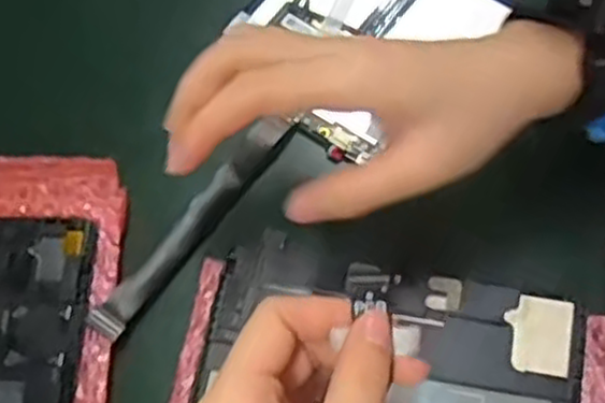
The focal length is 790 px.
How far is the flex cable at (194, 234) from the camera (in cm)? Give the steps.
Endpoints: (283, 119), (98, 332)
Actual size ≈ 13.0 cm
Size in pixels = √((283 − 98)² + (332 − 119)²) = 282 px
Depth = focal length × actual size / size in pixels = 790 × 13.0 / 282 = 36.4 cm
